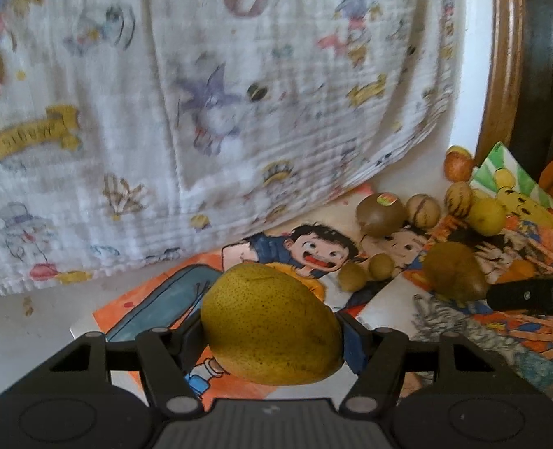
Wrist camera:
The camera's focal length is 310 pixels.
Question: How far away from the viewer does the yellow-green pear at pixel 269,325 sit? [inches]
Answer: 4.4 in, roughly.

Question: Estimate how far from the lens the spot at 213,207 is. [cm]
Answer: It's 23.8 cm away.

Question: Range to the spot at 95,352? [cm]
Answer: I'd estimate 7.4 cm.

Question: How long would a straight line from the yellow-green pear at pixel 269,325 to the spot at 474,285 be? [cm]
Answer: Straight line: 22.4 cm.

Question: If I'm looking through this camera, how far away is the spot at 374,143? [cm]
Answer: About 36.5 cm.

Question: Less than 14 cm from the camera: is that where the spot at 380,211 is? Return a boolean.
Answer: false

